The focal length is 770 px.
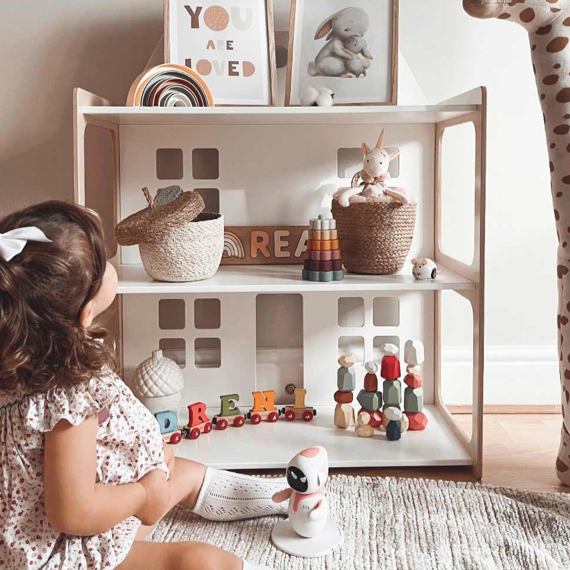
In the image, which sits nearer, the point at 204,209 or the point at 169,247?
the point at 169,247

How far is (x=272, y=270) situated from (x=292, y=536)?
63 centimetres

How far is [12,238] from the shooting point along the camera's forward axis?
84 cm

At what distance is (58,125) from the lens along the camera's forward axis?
69.1 inches

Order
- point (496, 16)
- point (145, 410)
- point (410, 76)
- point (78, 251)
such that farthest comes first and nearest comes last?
point (410, 76) > point (496, 16) > point (145, 410) > point (78, 251)

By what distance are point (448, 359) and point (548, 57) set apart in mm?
806

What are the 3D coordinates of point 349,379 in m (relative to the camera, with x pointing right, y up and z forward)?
(0.14, -0.20, 1.63)

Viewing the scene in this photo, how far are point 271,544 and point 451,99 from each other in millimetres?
937

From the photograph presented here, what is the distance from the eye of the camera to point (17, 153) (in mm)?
1766

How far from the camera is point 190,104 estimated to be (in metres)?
1.54

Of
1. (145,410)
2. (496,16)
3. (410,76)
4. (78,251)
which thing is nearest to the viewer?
(78,251)

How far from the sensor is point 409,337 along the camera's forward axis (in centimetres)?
183

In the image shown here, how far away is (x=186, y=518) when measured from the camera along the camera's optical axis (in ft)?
4.26

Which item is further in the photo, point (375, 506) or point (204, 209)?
point (204, 209)

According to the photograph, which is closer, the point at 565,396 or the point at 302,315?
the point at 565,396

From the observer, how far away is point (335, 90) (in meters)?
1.61

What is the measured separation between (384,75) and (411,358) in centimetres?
59

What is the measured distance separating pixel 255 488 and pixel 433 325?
0.72 meters

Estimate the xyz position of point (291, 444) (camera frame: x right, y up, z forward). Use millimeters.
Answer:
(12, -325, 1565)

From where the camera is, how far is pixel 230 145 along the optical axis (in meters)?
1.76

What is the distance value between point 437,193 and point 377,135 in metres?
0.19

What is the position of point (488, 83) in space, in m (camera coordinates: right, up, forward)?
(0.47, 0.46, 1.78)

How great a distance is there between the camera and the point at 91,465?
92cm
